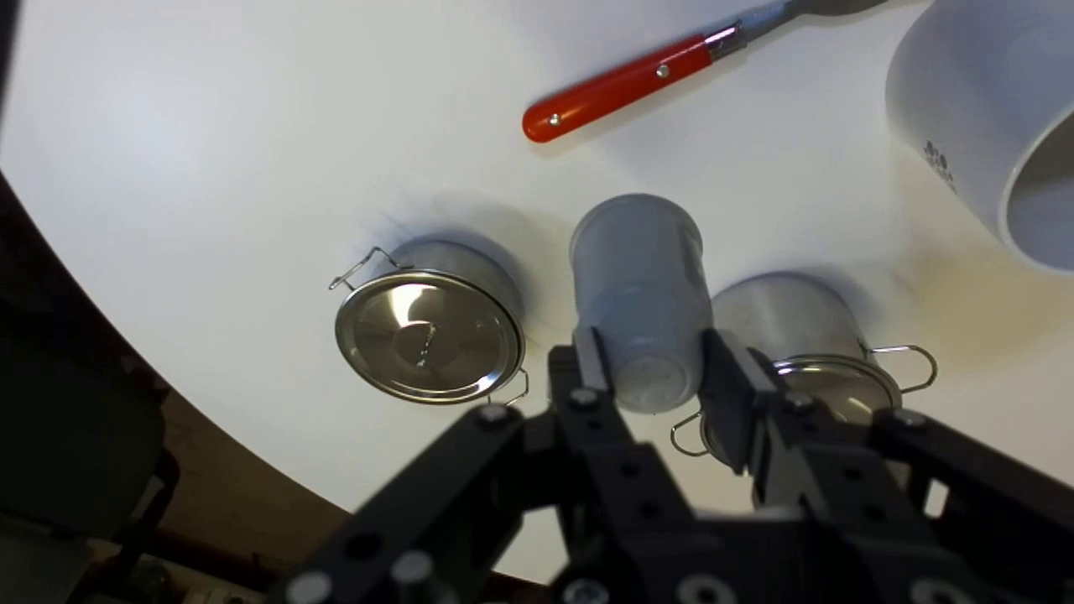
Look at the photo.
the white mug cup depth estimate ... 21 centimeters
the steel pot @ [430, 338] est. width ... 10 centimeters
depth order the red handle vs the steel pot @ [430, 338] - farther ... the steel pot
